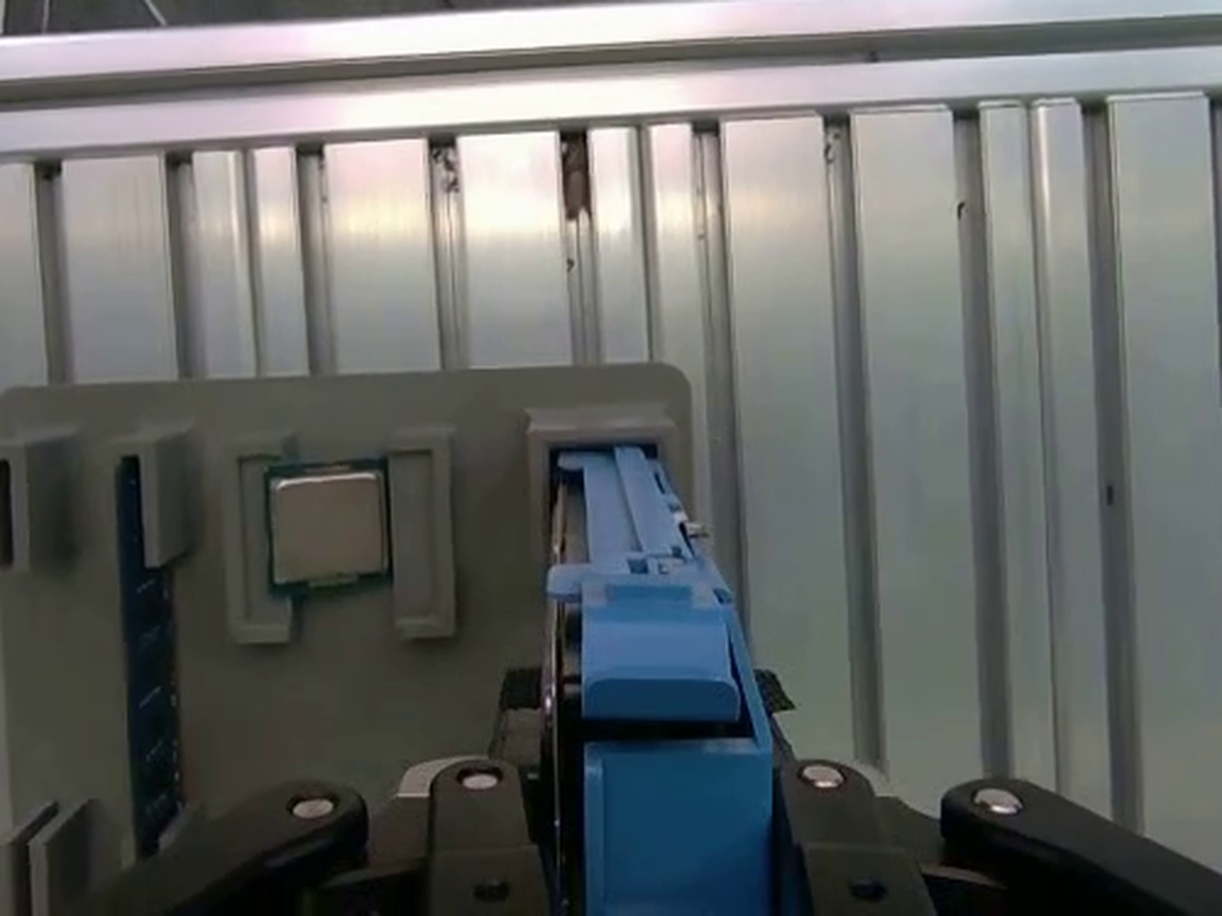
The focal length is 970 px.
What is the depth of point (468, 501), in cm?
28.4
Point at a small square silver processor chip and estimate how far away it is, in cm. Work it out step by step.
Location: (323, 511)
Opposite edges: (269, 529), (384, 523)
Size in pixels = √((384 - 269)² + (529 - 523)²) = 115 px
Real size ≈ 3.2 cm
Distance from the camera = focal length · real size / size in pixels = 970 · 3.2 / 115 = 27.0 cm
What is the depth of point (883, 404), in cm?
29.7
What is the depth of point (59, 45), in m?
0.290
